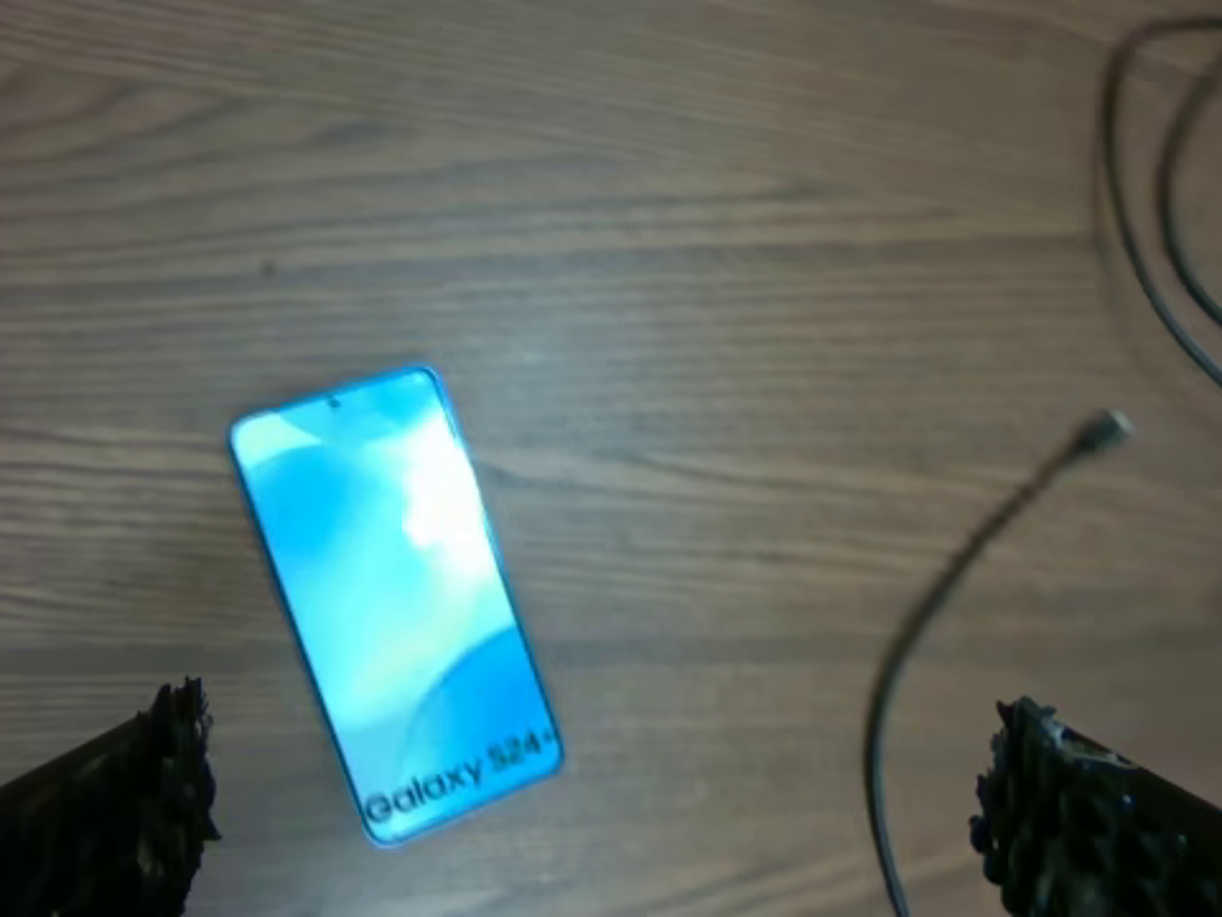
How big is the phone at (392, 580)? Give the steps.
Real size ≈ 15.5 cm
Endpoints: (328, 394), (471, 808)
Size in pixels = √((471 - 328)² + (808 - 394)²) = 438 px
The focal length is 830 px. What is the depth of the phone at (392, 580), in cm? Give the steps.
Depth = focal length × real size / size in pixels = 830 × 15.5 / 438 = 29.4 cm
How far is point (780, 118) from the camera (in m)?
0.355
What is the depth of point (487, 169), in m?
0.318
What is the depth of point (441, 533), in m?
0.297
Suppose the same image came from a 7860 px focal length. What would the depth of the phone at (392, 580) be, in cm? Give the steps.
Depth = focal length × real size / size in pixels = 7860 × 15.5 / 438 = 278.2 cm
